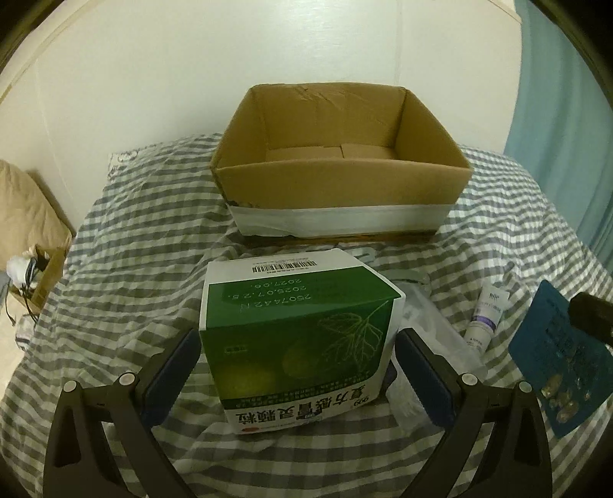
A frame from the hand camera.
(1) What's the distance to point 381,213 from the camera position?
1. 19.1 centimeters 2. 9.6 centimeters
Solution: 1. 19.1 centimeters
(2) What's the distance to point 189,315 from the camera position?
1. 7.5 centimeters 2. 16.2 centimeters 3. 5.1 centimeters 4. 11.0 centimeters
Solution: 2. 16.2 centimeters
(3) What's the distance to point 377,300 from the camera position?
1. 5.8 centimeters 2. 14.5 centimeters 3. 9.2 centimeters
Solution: 3. 9.2 centimeters
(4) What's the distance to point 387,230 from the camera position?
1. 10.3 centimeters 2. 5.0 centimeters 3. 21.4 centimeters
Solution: 3. 21.4 centimeters
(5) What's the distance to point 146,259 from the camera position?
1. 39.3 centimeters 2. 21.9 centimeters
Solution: 2. 21.9 centimeters
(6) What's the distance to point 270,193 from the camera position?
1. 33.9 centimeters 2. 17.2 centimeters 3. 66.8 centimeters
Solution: 2. 17.2 centimeters
